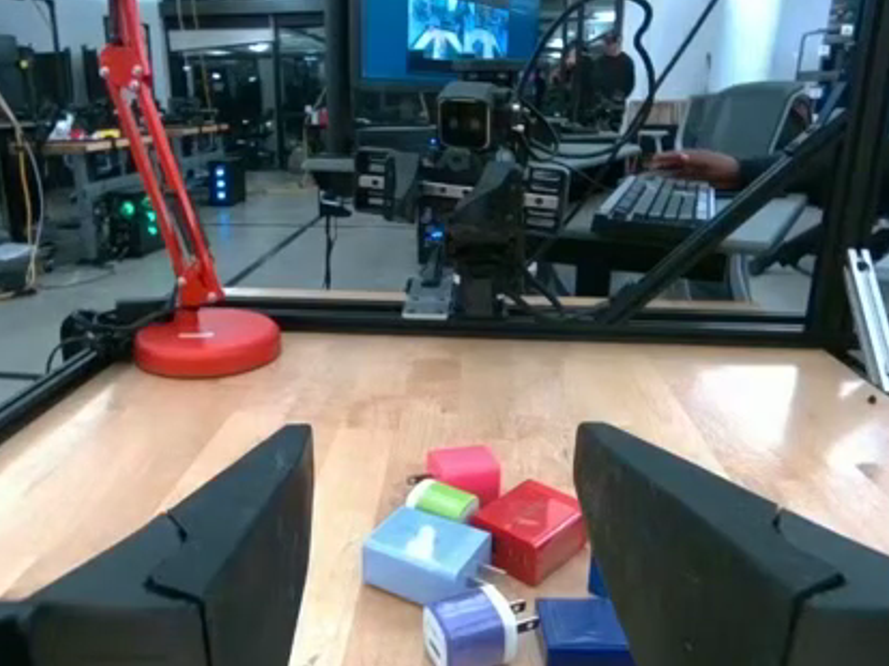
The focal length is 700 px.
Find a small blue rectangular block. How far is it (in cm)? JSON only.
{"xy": [426, 553], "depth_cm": 35.5}
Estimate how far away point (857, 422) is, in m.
0.556
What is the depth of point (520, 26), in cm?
148.8
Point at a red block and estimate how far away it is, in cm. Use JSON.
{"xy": [531, 520], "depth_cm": 38.1}
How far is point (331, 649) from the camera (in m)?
0.330
